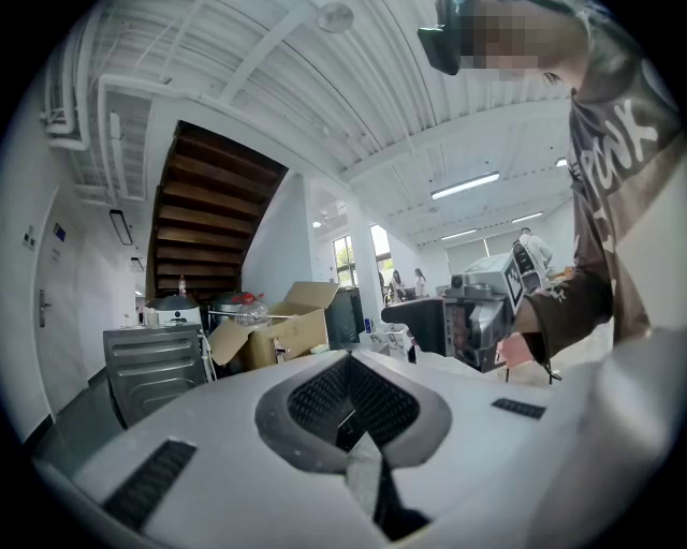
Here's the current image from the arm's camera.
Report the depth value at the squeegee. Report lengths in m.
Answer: not in the image
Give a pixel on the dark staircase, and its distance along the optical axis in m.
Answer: (x=216, y=216), 1.61 metres
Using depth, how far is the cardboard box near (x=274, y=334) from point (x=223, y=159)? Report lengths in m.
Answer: 1.77 metres
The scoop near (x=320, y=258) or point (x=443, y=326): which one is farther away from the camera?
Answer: no scoop in this image
